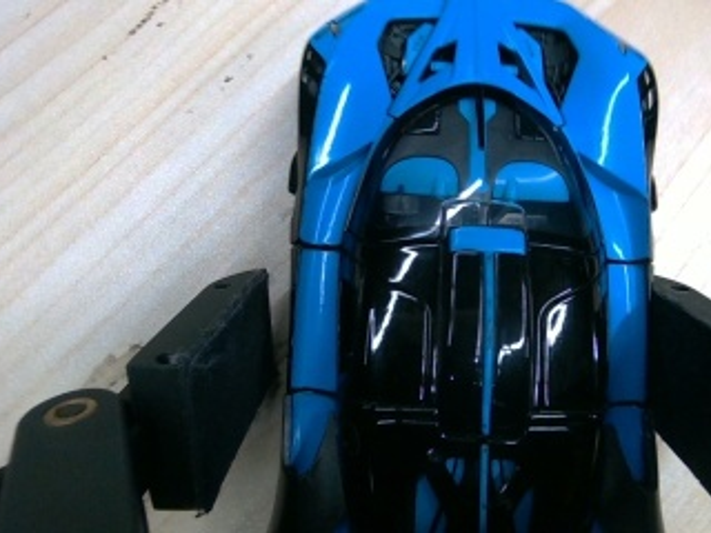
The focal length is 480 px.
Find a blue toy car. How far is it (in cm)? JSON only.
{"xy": [469, 427], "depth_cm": 6.3}
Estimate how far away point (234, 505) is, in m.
0.101
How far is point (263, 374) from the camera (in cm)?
8.8
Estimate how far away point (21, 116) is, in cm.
11.4
